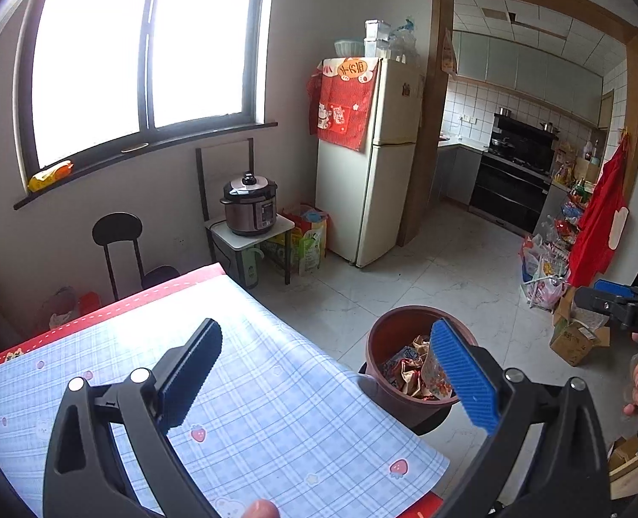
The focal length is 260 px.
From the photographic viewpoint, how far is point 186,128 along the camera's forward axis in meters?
1.20

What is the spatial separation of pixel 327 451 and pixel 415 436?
0.13 meters

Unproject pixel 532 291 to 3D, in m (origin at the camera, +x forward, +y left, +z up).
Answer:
(1.538, -1.660, -0.277)

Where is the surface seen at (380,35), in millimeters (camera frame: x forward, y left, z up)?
(1021, -327, 1228)

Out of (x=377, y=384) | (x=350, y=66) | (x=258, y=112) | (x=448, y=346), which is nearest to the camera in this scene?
(x=448, y=346)

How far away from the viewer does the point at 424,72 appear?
1.32 metres

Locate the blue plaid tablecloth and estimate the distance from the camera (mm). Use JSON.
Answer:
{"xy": [259, 401], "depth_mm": 361}

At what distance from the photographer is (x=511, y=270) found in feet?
6.20

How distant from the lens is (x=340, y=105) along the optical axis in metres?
1.36

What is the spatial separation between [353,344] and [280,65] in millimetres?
1665

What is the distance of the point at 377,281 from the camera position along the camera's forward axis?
1.74 m

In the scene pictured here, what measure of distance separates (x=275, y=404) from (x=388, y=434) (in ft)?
0.57

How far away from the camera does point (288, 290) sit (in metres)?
1.63

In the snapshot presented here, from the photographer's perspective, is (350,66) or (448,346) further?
(350,66)

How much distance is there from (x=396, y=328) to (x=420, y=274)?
4.459ft

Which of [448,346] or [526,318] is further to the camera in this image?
[526,318]

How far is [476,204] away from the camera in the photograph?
2.74m

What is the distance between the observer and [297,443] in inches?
12.08
